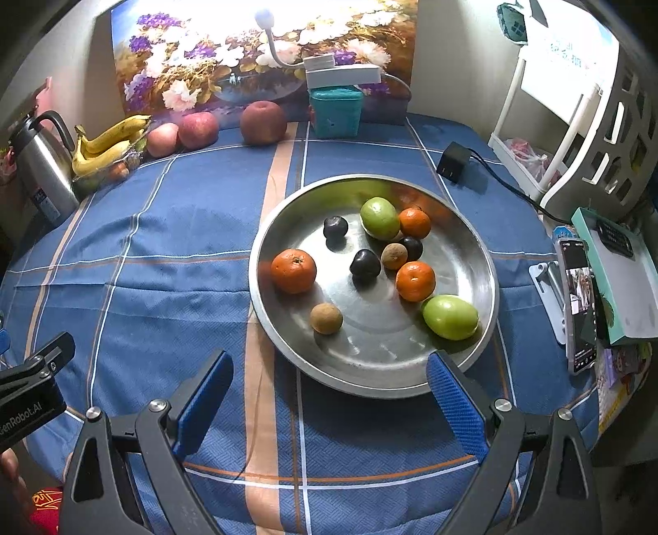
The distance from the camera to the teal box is 0.33 m.
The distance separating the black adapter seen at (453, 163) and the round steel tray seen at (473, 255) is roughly 0.16 m.
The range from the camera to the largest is 0.21 m.
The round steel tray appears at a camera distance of 0.24 m.
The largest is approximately 0.04 m in width.
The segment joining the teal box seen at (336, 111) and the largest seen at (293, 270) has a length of 0.29 m.
